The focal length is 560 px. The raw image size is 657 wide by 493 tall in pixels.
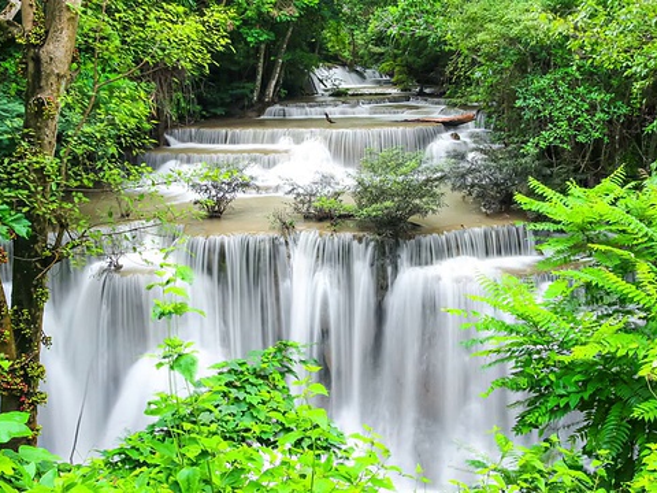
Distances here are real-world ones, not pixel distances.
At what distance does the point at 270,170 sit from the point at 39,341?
822 cm

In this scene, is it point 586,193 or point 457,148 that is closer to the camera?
point 586,193

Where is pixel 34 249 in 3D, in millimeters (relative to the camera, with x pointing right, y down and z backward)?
(-2232, 26, -4415)

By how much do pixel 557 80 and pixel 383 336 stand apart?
221 inches

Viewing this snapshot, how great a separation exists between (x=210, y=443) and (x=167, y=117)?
13765mm

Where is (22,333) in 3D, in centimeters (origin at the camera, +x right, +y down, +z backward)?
(-233, 66, -444)

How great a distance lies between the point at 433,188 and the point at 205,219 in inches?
151

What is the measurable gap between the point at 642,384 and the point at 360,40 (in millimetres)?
26366

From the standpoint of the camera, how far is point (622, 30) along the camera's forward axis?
6.61 m

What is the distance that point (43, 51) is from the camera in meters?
4.27

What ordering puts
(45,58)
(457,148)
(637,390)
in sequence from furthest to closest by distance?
1. (457,148)
2. (45,58)
3. (637,390)

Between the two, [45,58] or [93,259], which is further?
[93,259]

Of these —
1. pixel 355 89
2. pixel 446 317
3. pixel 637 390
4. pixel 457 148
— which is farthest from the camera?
pixel 355 89

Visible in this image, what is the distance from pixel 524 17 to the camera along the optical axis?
956 cm

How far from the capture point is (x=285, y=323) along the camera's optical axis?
334 inches

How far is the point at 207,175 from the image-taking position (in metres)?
4.97

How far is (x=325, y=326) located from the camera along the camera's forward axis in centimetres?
844

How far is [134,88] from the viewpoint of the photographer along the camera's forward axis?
6298 millimetres

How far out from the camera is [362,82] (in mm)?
28026

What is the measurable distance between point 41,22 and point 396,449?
6544 mm

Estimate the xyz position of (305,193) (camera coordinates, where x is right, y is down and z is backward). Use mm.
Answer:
(-364, -870, -9301)

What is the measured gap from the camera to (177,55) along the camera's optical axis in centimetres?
504
